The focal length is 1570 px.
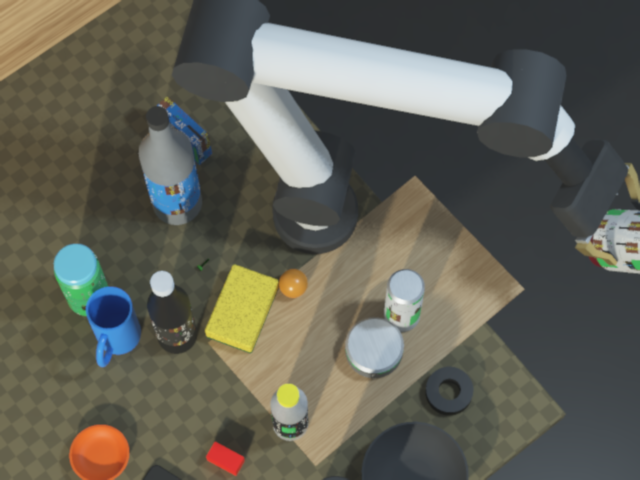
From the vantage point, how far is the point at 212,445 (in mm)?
2267

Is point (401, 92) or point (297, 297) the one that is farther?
point (297, 297)

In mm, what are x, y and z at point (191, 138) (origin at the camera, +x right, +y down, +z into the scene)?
(-193, -153, 2365)

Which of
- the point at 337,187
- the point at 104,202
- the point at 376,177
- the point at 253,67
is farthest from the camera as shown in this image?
the point at 376,177

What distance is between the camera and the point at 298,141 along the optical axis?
2.113m

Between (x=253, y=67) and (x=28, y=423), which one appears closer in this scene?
(x=253, y=67)

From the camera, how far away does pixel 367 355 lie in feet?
7.472

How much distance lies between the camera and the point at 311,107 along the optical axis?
3.472 meters

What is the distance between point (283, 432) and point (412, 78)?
0.568 meters

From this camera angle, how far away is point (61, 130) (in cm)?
245.0

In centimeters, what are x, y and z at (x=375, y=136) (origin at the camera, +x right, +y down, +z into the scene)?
(12.2, -22.7, 344.6)

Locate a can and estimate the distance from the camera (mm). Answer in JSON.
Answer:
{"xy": [404, 299], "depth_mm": 2204}

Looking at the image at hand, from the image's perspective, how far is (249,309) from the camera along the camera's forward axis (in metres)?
2.308

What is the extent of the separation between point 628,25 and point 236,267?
5.093 ft

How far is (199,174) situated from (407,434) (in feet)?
1.707

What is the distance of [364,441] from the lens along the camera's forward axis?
2267mm

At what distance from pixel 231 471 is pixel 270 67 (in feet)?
2.059

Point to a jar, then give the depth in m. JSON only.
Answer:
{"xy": [619, 240], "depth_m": 2.170}

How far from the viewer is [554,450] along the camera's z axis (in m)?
3.189
